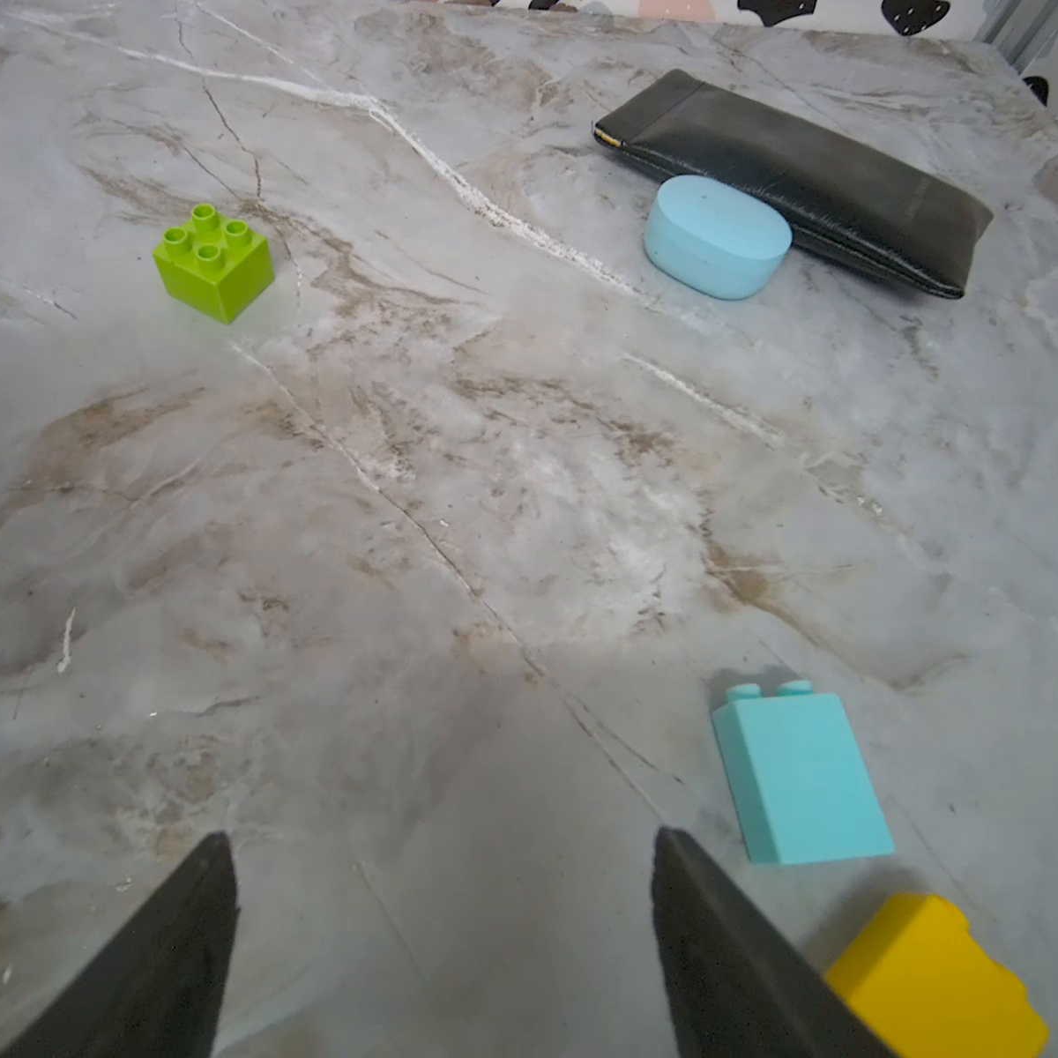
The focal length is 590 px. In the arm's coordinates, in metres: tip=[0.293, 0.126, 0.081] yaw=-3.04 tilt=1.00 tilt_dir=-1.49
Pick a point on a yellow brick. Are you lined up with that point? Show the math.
Yellow brick: pixel (939, 1001)
Spot straight below the gripper: (441, 881)
Error right in the picture ≈ 0.115 m
Error up in the picture ≈ -0.023 m
Picture right, in the arm's axes = (cos(yaw), sin(yaw)) = (cos(-3.04), sin(-3.04)) = (-0.995, -0.101)
Picture up, in the arm's axes = (-sin(yaw), cos(yaw)) = (0.101, -0.995)
Move = error right · picture right + error up · picture up = 0.115 · (-0.995, -0.101) + (-0.023) · (0.101, -0.995) = (-0.117, 0.011) m
New position = tip + move = (0.293, 0.126) + (-0.117, 0.011) = (0.176, 0.137) m
Distance to move = √((-0.117)² + 0.011²) = 0.118 m
Lined up (within 0.02 m)? 0.118 ≥ 0.02, so no
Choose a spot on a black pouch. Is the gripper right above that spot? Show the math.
Black pouch: pixel (875, 214)
Spot straight below the gripper: (441, 881)
Error right in the picture ≈ 0.184 m
Error up in the picture ≈ 0.236 m
Picture right, in the arm's axes = (cos(yaw), sin(yaw)) = (cos(-3.04), sin(-3.04)) = (-0.995, -0.101)
Picture up, in the arm's axes = (-sin(yaw), cos(yaw)) = (0.101, -0.995)
Move = error right · picture right + error up · picture up = 0.184 · (-0.995, -0.101) + 0.236 · (0.101, -0.995) = (-0.159, -0.253) m
New position = tip + move = (0.293, 0.126) + (-0.159, -0.253) = (0.134, -0.127) m
Distance to move = √((-0.159)² + (-0.253)²) = 0.299 m
Lined up (within 0.02 m)? 0.299 ≥ 0.02, so no
